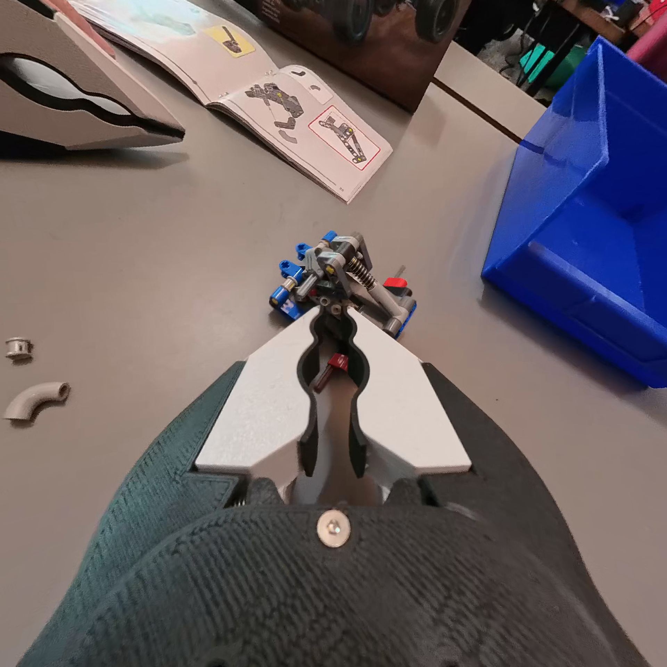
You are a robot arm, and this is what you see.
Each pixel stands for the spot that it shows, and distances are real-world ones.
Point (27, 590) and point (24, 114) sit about 0.218 m from each other.
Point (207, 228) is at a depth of 0.179 m.
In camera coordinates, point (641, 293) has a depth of 0.306 m.
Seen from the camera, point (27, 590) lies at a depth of 0.098 m.
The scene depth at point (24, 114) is 0.147 m.
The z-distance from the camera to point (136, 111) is 0.162 m.
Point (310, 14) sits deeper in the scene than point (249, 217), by 0.082 m.
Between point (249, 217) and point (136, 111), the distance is 0.081 m.
